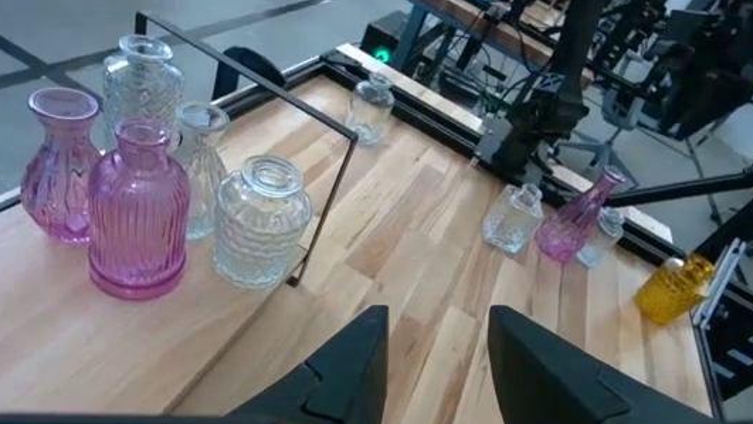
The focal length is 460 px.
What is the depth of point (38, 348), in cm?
29.0
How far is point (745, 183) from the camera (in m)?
0.68
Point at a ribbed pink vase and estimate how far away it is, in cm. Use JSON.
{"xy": [139, 187], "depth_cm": 28.6}
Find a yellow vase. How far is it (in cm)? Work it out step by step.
Pixel: (672, 292)
Opposite edges: (648, 316), (706, 258)
Size in the image = √((706 − 648)² + (316 − 258)²) = 82 px
Actual size ≈ 11.3 cm
Distance = focal length × actual size ÷ size in the image = 460 × 11.3 ÷ 82 = 63.4 cm
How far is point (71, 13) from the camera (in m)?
2.20
